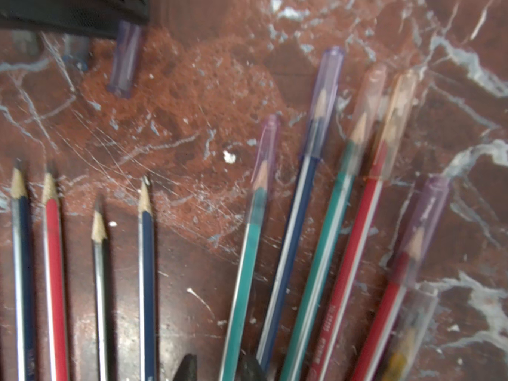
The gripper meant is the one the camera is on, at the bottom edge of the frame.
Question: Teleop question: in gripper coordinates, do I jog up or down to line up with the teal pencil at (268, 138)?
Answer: up

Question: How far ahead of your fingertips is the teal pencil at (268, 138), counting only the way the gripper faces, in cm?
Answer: about 6.2 centimetres

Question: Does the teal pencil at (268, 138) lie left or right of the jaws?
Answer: right

